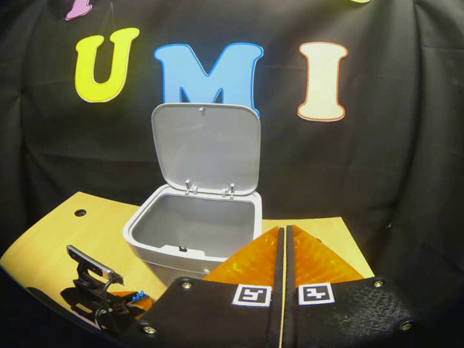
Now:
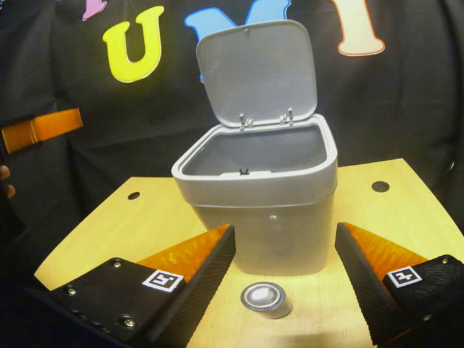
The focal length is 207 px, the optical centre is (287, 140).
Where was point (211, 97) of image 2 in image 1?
[161, 159]
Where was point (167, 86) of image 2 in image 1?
[124, 116]
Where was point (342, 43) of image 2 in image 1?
[303, 105]
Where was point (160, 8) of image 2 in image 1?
[136, 31]
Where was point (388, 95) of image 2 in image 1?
[336, 160]
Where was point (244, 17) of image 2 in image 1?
[212, 62]
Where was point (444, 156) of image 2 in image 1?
[382, 218]
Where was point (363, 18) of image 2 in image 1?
[331, 81]
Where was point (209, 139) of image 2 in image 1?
[156, 200]
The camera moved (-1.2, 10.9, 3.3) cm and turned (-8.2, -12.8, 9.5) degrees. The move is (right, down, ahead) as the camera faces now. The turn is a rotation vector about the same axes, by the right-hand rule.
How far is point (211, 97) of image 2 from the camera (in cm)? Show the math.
Match in image 1: (161, 159)
Lens distortion: too large to triangulate
Depth ≈ 35.3 cm
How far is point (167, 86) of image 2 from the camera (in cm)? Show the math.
Match in image 1: (124, 116)
Lens distortion: too large to triangulate
Depth ≈ 60.7 cm
